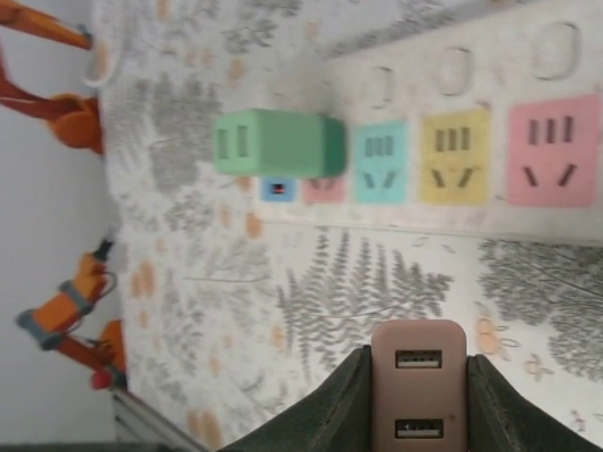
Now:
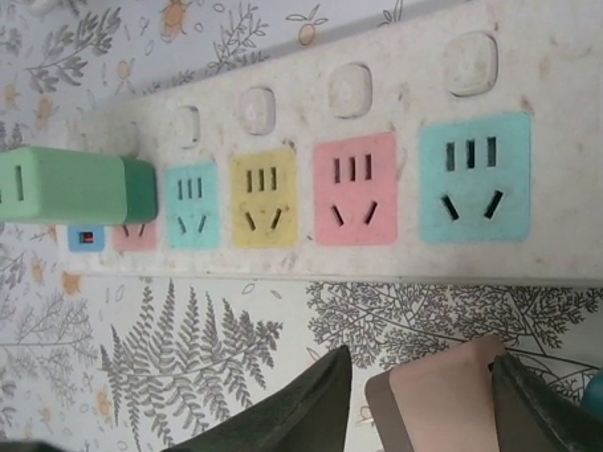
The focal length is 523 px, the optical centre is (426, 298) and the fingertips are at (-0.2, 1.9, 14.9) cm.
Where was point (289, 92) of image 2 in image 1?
[488, 52]
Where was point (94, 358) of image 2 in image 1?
[272, 296]
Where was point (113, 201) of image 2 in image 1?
[312, 157]
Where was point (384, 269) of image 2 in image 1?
[577, 232]
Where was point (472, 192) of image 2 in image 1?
out of view
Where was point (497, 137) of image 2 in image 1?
out of view
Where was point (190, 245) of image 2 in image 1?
[376, 199]
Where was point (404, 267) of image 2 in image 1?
[600, 230]
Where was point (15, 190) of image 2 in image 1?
[236, 147]
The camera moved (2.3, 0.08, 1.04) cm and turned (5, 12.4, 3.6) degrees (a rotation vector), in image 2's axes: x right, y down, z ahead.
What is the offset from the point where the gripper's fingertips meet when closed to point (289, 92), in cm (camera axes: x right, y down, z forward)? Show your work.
In image 1: (488, 52)
Lens distortion: small
Corrected for the turn = (488, 52) rotated by (-5, -12.4, -3.6) degrees = (361, 106)
Shift in x = 361 - 289 = 72 px
Pixels from centre = 361 - 426 = -65 px
Depth = (focal length * move right - pixels from centre * move ahead) / shift = (523 * 2.3 - (-65) * 1.04) / 72 = (1202.9 - (-67.6)) / 72 = 1270.5 / 72 = 17.6 cm
Right of the camera = (x - centre x) * depth / focal length = (289 - 426) * 17.6 / 523 = -4.6 cm
Down from the camera = (y - centre y) * depth / focal length = (92 - 298) * 17.6 / 523 = -6.9 cm
Offset = (right, down, depth) - fingertips = (-4.6, -6.9, 17.6) - (-0.2, 1.9, 14.9) = (-4.4, -8.8, 2.7) cm
Between the fingers? no
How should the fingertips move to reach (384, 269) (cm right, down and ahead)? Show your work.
In image 1: (577, 232)
Lens distortion: small
Corrected for the turn = (577, 232) rotated by (-5, -12.4, -3.6) degrees = (456, 274)
Shift in x = 456 - 384 = 72 px
Pixels from centre = 456 - 426 = 30 px
Depth = (focal length * move right - pixels from centre * move ahead) / shift = (523 * 2.3 - 30 * 1.04) / 72 = (1202.9 - 31.2) / 72 = 1171.7 / 72 = 16.3 cm
Right of the camera = (x - centre x) * depth / focal length = (384 - 426) * 16.3 / 523 = -1.3 cm
Down from the camera = (y - centre y) * depth / focal length = (269 - 298) * 16.3 / 523 = -0.9 cm
Offset = (right, down, depth) - fingertips = (-1.3, -0.9, 16.3) - (-0.2, 1.9, 14.9) = (-1.1, -2.8, 1.4) cm
Between the fingers? no
